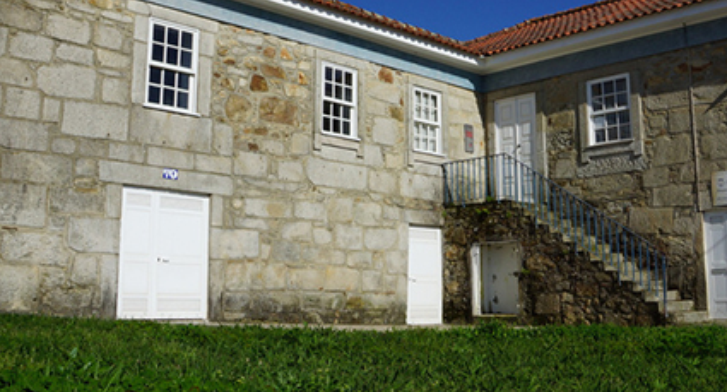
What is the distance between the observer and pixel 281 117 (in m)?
12.1

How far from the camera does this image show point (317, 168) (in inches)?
491

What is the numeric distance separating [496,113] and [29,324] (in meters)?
9.97

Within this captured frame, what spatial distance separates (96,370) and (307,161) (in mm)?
8486

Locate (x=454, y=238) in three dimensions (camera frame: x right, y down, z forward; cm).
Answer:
(158, 74, 1414)

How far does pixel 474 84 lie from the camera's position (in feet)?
50.2

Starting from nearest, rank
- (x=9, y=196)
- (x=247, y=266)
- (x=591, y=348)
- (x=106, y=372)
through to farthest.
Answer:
(x=106, y=372)
(x=591, y=348)
(x=9, y=196)
(x=247, y=266)

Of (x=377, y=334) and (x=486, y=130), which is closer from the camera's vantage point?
(x=377, y=334)

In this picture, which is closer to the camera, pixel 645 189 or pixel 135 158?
pixel 135 158

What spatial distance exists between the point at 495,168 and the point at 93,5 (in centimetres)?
756

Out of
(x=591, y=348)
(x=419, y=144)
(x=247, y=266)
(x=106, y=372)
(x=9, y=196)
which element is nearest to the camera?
(x=106, y=372)

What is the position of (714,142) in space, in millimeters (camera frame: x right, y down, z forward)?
(5376, -808, 12180)

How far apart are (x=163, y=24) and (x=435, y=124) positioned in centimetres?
529

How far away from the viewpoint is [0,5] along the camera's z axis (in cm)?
974

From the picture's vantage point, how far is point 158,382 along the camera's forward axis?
3.74 m

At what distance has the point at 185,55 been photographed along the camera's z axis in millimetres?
11357

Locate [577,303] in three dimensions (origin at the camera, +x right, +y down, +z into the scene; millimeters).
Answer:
(3221, 1618, 12210)

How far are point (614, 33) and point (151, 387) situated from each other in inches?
446

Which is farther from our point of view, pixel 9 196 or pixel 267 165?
pixel 267 165

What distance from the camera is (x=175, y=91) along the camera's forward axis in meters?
11.1

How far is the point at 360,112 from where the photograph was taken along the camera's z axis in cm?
1316

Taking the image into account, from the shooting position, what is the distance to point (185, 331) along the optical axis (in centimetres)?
741

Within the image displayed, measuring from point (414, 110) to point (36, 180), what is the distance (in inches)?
255
